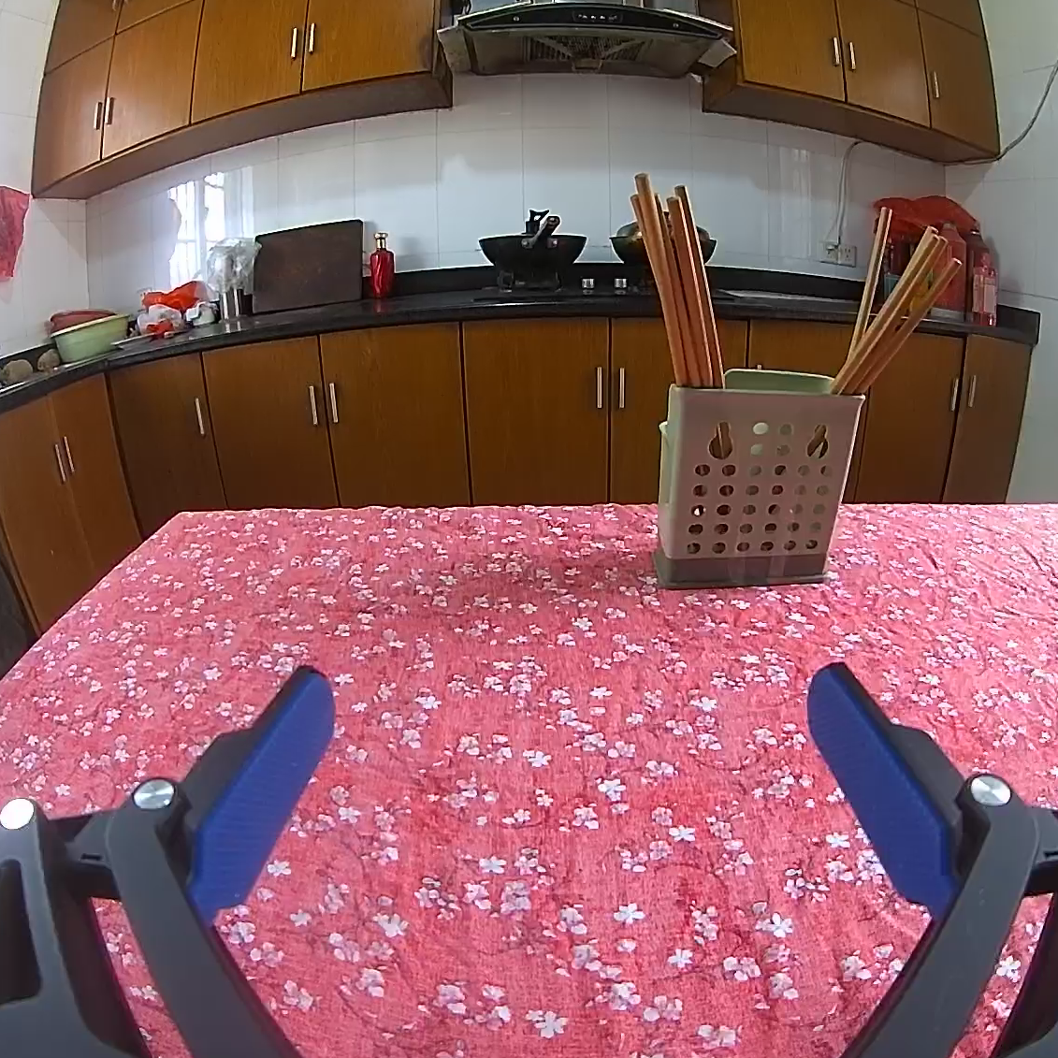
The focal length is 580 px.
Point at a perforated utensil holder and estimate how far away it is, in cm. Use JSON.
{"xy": [754, 462], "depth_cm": 36.2}
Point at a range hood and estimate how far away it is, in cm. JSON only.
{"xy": [587, 19], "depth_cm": 116.5}
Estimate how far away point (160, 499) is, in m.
1.476
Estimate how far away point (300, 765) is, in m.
0.093
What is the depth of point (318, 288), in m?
1.745
